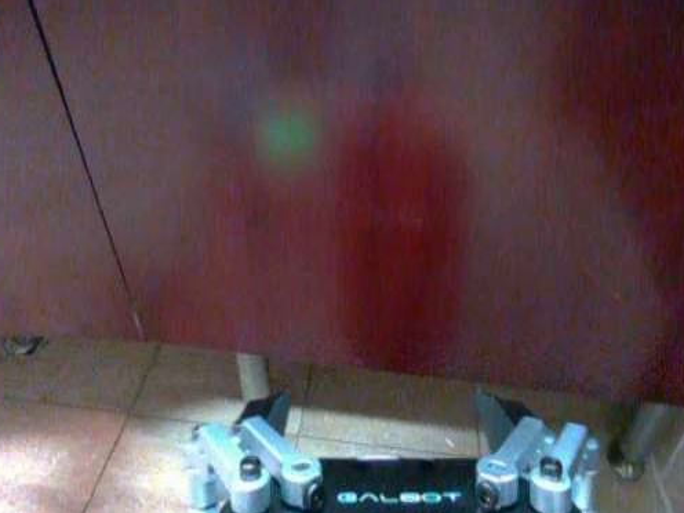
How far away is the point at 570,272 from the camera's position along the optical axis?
1.562ft

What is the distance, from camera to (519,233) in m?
0.462

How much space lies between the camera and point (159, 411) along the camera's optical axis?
31.84 inches

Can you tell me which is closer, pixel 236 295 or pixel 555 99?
pixel 555 99

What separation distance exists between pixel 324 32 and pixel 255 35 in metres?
0.063

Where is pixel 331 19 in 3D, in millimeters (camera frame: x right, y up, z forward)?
(-8, 153, 389)

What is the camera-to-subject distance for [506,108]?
401mm

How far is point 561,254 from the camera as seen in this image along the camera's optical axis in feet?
1.533

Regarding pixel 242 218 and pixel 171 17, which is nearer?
pixel 171 17

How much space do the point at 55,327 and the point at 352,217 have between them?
45.5 centimetres

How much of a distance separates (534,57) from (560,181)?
0.101 m

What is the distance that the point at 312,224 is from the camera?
1.628 ft

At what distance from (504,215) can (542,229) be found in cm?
4.2

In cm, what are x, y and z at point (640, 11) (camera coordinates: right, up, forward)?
(24.0, 14.7, 34.8)

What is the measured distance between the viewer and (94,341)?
3.002 feet

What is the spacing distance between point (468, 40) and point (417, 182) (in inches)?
4.48

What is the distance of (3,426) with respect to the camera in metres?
0.802

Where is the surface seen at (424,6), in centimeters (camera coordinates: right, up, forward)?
(6.9, 15.6, 37.2)

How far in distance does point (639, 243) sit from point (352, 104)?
0.313m

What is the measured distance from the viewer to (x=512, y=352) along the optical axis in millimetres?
546

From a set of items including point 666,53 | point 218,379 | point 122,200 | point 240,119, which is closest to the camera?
point 666,53

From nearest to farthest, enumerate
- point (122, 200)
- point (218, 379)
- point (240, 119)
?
point (240, 119), point (122, 200), point (218, 379)

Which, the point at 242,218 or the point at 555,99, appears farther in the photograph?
the point at 242,218
